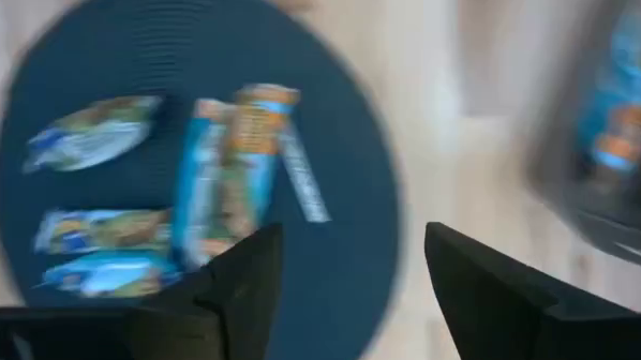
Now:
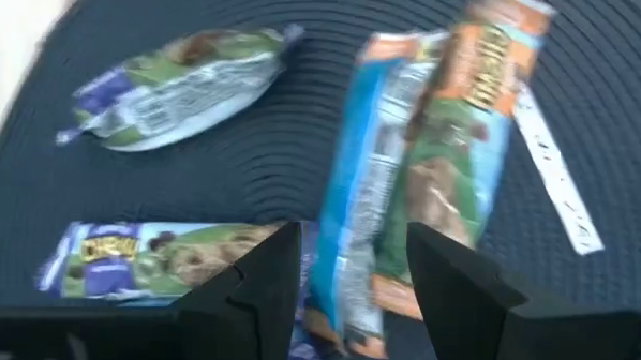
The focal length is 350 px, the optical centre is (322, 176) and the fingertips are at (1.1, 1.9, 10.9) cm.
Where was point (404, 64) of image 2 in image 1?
[213, 125]
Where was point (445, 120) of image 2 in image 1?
[234, 157]
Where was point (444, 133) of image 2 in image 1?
[234, 164]
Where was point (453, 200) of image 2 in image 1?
[242, 200]
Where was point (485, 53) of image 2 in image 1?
[253, 120]
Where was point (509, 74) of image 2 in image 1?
[270, 131]
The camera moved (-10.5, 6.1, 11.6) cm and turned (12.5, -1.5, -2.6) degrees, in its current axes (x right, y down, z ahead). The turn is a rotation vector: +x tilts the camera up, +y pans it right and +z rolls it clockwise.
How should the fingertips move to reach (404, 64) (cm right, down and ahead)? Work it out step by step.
Match in image 1: (213, 125)
Lens distortion: small
Corrected for the turn = (213, 125) rotated by (-12.5, 1.5, 2.6) degrees = (225, 197)
Disparity in x = 225 - 404 = -179 px
Pixels from centre = 225 - 322 = -97 px
Depth = (focal length * move right - pixels from centre * move ahead) / disparity = (350 * (-10.5) - (-97) * 11.6) / (-179) = (-3675 - (-1125.2)) / (-179) = -2549.8 / (-179) = 14.2 cm
Right of the camera = (x - centre x) * depth / focal length = (404 - 322) * 14.2 / 350 = 3.3 cm
Down from the camera = (y - centre y) * depth / focal length = (64 - 176) * 14.2 / 350 = -4.5 cm
From the fingertips = (right, down, depth) - fingertips = (3.3, -4.5, 14.2) - (1.1, 1.9, 10.9) = (2.2, -6.4, 3.3) cm
Would closing now pinch that exact spot? no
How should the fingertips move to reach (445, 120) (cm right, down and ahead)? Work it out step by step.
Match in image 1: (234, 157)
Lens distortion: small
Corrected for the turn = (234, 157) rotated by (-12.5, 1.5, 2.6) degrees = (242, 230)
Disparity in x = 242 - 445 = -203 px
Pixels from centre = 242 - 322 = -80 px
Depth = (focal length * move right - pixels from centre * move ahead) / disparity = (350 * (-10.5) - (-80) * 11.6) / (-203) = (-3675 - (-928)) / (-203) = -2747 / (-203) = 13.5 cm
Right of the camera = (x - centre x) * depth / focal length = (445 - 322) * 13.5 / 350 = 4.7 cm
Down from the camera = (y - centre y) * depth / focal length = (120 - 176) * 13.5 / 350 = -2.2 cm
From the fingertips = (right, down, depth) - fingertips = (4.7, -2.2, 13.5) - (1.1, 1.9, 10.9) = (3.6, -4.1, 2.6) cm
Would closing now pinch that exact spot? no
